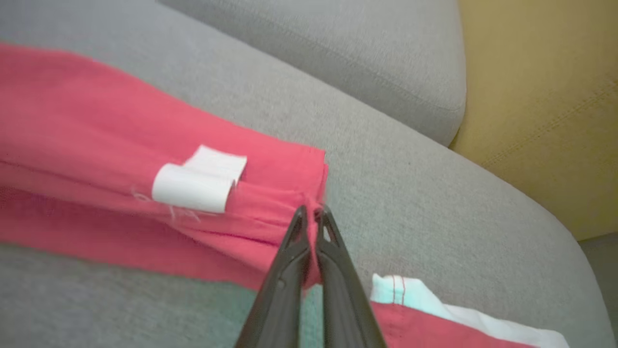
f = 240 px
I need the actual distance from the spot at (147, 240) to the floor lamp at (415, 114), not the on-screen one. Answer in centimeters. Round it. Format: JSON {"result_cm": null}
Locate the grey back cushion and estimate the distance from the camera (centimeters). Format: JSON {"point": [347, 53], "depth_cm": 34}
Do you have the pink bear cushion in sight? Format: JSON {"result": false}
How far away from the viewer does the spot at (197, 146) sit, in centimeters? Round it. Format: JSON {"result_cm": 14}
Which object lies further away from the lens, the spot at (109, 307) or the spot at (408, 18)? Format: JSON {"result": "spot at (408, 18)"}
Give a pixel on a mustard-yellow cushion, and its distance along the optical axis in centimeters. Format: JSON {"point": [545, 96], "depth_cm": 30}
